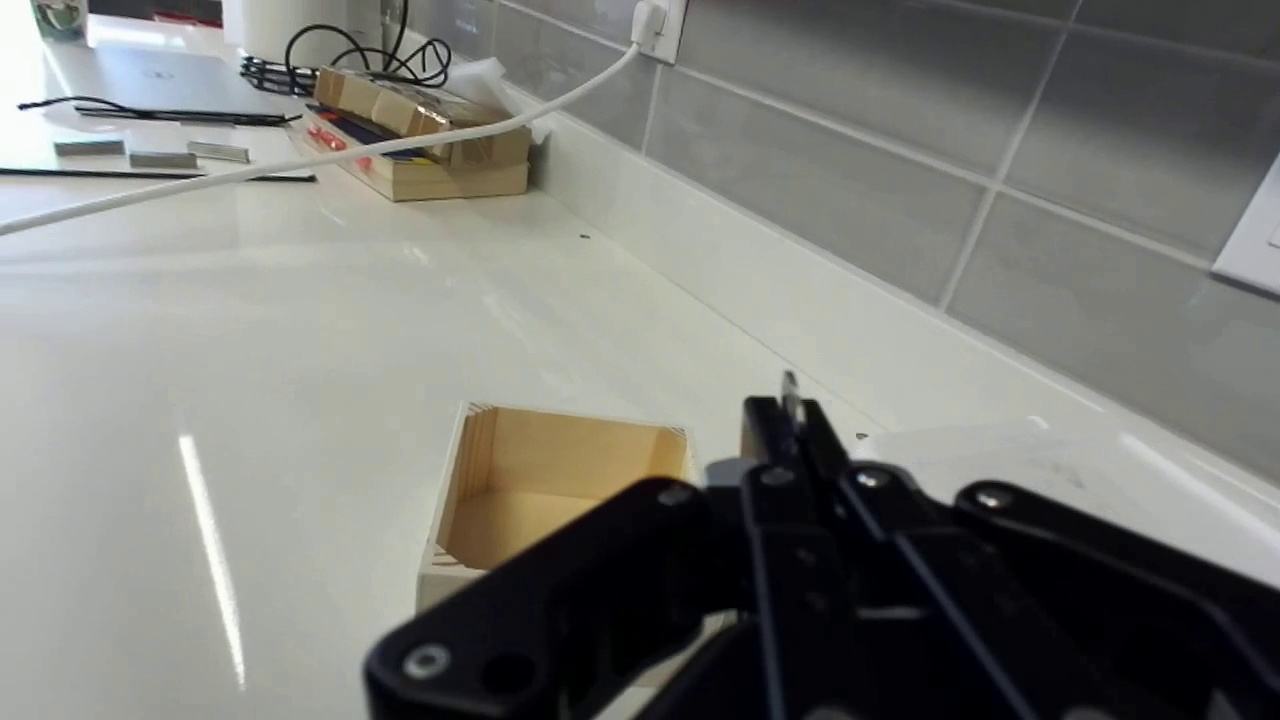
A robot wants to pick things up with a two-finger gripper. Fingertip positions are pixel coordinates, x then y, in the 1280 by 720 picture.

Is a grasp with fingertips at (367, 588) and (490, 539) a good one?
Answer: Yes

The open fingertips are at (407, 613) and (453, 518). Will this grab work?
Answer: No

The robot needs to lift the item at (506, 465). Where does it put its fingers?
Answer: [[417, 503], [474, 514]]

